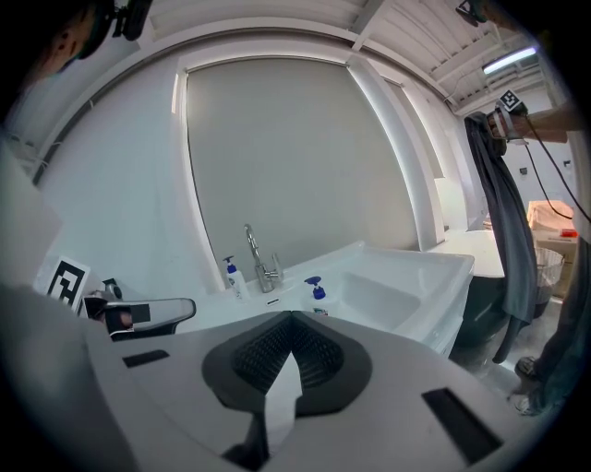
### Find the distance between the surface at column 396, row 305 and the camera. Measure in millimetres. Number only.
291

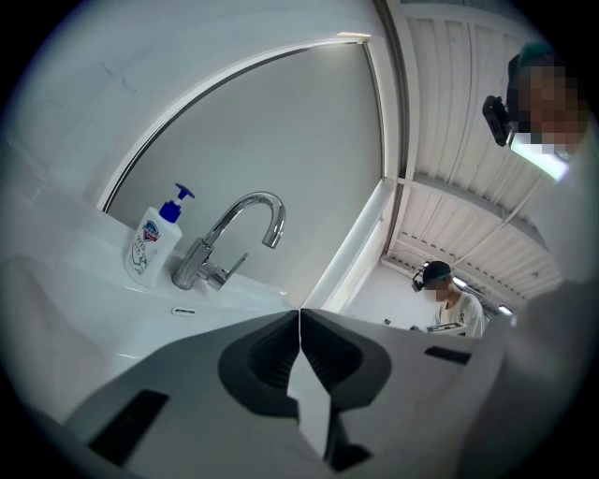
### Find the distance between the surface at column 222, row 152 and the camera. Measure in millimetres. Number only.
363

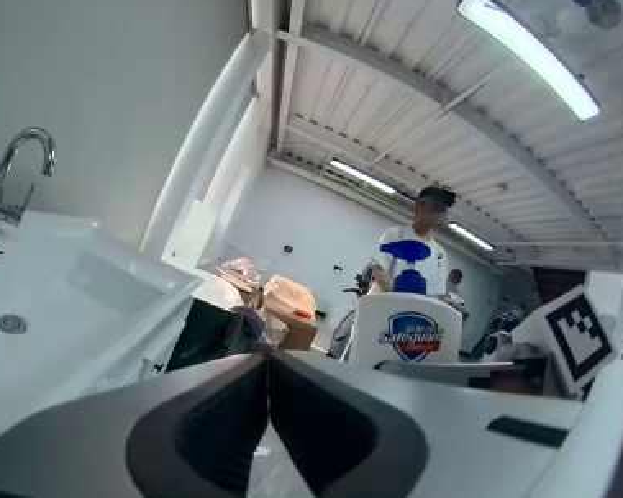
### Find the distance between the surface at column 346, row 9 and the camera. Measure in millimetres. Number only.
1468

